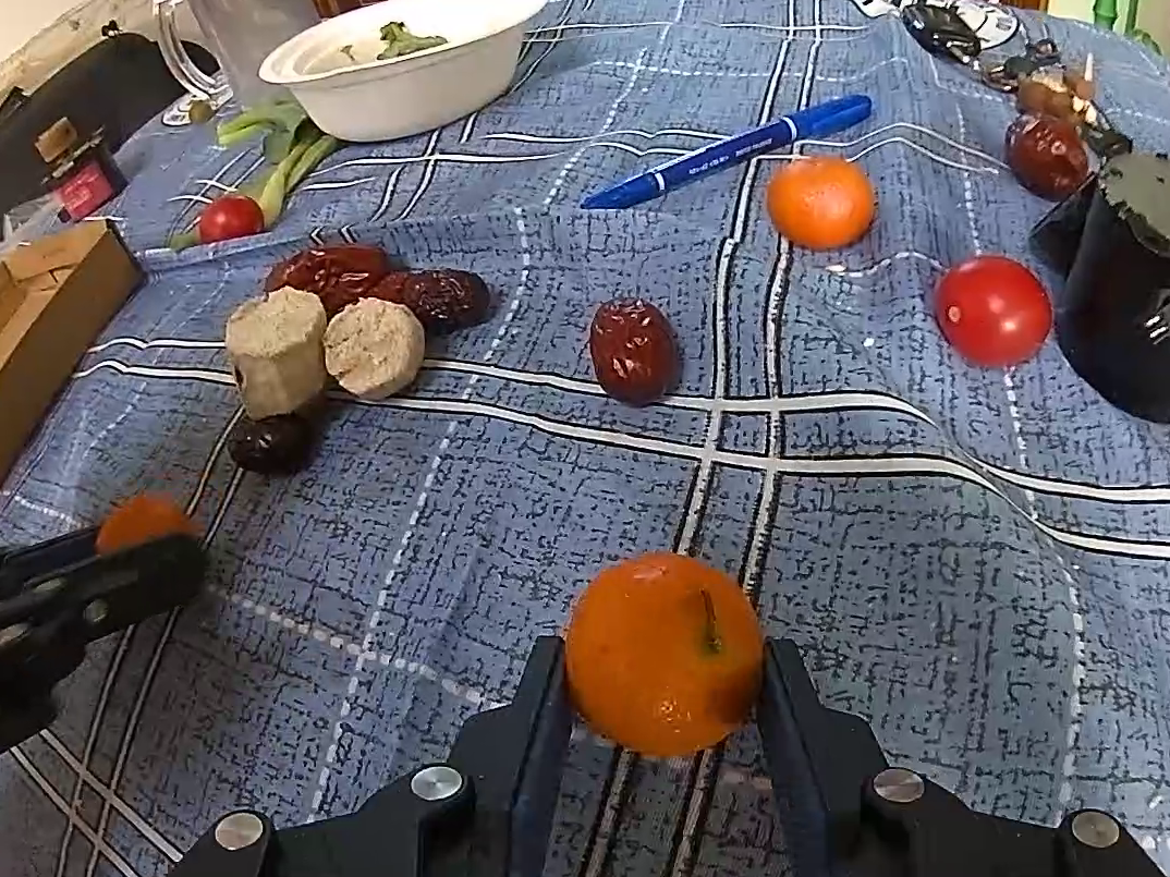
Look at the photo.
Input: To bring the white bowl @ x=405, y=96 to the orange @ x=666, y=646, is the motion to the right or to the left in the image?
Output: right
Input: To get the orange @ x=666, y=646 onto the white bowl @ x=405, y=96, is the required image direction down or up?
Output: up
Input: If the robot picked up the orange @ x=666, y=646 and set it down at the white bowl @ x=405, y=96, would the object move farther from the camera or closer to the camera?
Output: farther
